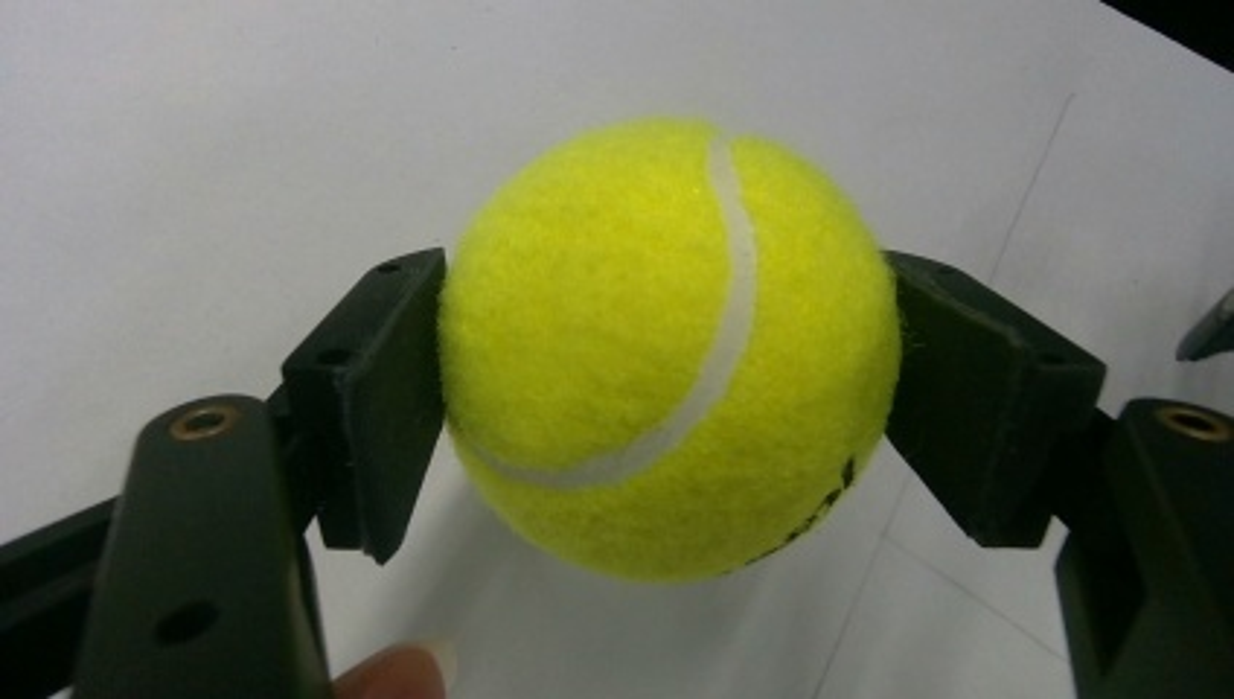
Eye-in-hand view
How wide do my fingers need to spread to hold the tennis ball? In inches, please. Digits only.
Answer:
2.6
